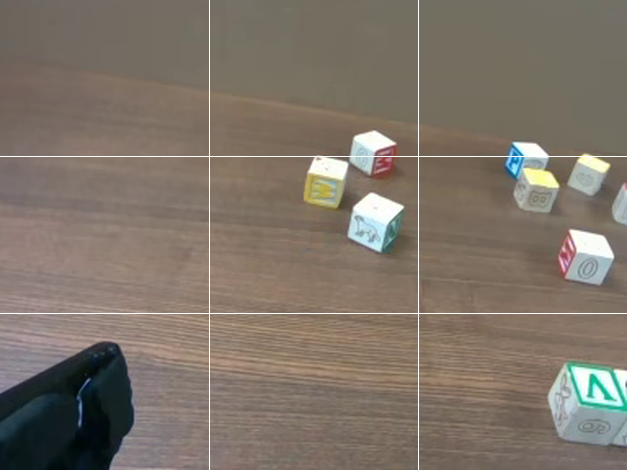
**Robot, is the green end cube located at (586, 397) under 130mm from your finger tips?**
No

